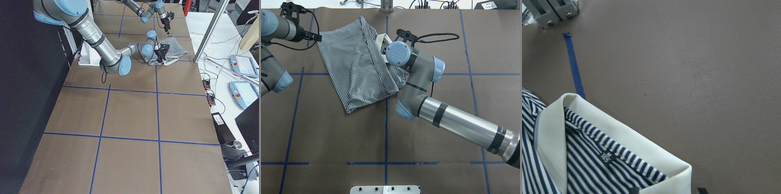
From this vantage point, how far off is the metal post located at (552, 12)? roughly 28.8 centimetres
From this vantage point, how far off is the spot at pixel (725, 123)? roughly 19.2 centimetres
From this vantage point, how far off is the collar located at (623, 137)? roughly 18.7 centimetres
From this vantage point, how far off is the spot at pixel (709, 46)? roughly 24.1 centimetres
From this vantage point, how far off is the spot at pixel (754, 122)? roughly 18.8 centimetres
